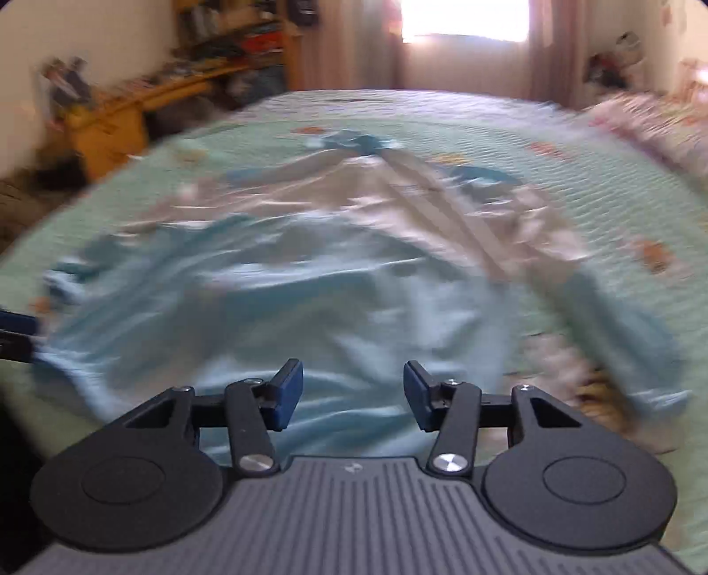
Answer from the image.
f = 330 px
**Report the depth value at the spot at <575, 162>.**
0.566 m

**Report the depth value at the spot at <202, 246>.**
0.346 m

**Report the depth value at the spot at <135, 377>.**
0.216 m

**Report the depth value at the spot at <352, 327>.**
0.241 m

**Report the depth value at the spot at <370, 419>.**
0.184 m

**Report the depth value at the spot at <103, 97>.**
1.292 m

